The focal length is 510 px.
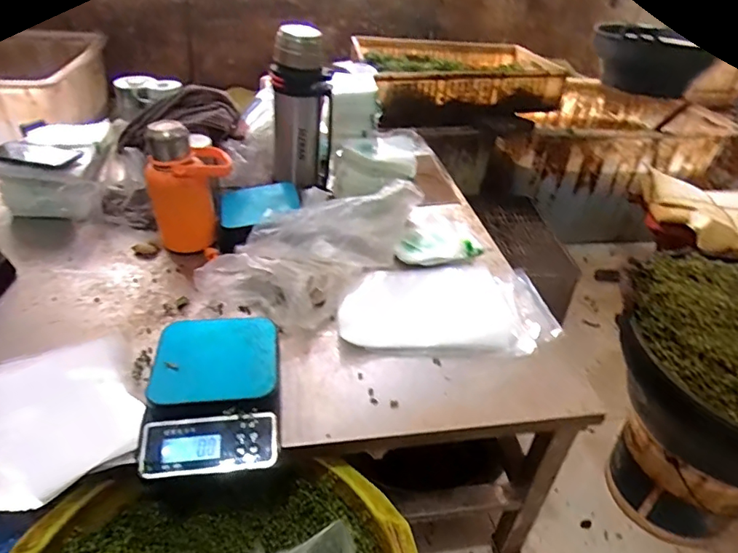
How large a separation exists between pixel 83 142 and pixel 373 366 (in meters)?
0.932

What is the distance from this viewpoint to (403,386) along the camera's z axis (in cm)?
67.7

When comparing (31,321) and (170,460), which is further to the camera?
(31,321)

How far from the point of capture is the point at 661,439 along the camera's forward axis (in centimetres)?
86.2

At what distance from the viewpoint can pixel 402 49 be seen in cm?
178.4

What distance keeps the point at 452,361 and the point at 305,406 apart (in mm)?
217

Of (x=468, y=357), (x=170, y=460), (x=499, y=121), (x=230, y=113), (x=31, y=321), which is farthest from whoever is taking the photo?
(x=499, y=121)

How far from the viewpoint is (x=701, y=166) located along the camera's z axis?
1763mm

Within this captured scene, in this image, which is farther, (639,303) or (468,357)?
(639,303)

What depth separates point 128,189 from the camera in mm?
1099

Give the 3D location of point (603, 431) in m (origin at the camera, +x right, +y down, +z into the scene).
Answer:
(0.574, 0.380, 1.239)

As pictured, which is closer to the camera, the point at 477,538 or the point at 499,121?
the point at 477,538

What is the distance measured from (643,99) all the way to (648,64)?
0.647ft

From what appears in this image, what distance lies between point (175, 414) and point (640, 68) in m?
2.099

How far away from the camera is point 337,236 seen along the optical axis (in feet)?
2.847

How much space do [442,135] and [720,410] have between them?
3.644 feet

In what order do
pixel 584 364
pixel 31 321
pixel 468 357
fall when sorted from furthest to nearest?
pixel 584 364, pixel 31 321, pixel 468 357

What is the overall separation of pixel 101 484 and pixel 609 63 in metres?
2.173

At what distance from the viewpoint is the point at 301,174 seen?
1.146m

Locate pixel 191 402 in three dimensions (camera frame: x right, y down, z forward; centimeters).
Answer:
(-20.5, 14.6, 58.7)

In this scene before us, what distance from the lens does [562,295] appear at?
1384 millimetres

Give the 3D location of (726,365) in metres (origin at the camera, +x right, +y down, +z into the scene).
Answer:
(0.512, 0.128, 0.726)

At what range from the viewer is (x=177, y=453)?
0.563 metres
